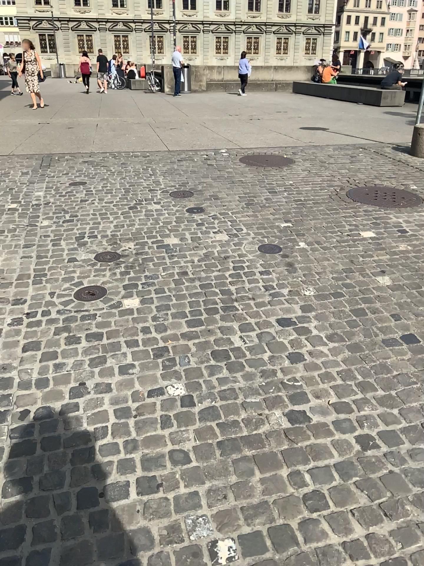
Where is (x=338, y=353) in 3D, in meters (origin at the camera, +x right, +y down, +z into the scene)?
(0.65, 0.40, 2.43)

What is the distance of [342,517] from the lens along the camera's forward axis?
162 cm

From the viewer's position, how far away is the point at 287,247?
360 cm

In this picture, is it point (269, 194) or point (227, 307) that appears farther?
point (269, 194)

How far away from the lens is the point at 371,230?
392 cm

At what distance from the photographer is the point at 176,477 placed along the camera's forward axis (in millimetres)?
1757

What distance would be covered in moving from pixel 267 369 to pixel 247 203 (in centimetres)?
245

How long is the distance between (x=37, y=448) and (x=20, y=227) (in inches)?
95.8

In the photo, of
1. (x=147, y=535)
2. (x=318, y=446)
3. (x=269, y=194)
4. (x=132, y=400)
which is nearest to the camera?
(x=147, y=535)

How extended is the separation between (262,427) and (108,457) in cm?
64

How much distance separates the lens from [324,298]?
9.59 ft

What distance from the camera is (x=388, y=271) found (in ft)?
10.6

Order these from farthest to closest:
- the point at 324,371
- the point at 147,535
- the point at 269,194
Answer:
the point at 269,194, the point at 324,371, the point at 147,535

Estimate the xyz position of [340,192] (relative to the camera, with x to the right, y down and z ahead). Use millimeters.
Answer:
(1325, -867, 4832)

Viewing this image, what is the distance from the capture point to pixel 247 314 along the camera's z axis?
109 inches

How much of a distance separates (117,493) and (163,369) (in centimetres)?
71

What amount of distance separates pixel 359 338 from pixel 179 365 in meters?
0.99

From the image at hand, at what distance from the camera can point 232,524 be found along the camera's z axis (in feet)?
5.23

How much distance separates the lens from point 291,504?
1660 millimetres

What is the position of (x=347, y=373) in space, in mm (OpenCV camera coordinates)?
(658, 470, 2283)

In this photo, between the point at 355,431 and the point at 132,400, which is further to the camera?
the point at 132,400

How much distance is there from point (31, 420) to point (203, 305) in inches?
46.8

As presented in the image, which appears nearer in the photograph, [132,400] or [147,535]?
[147,535]
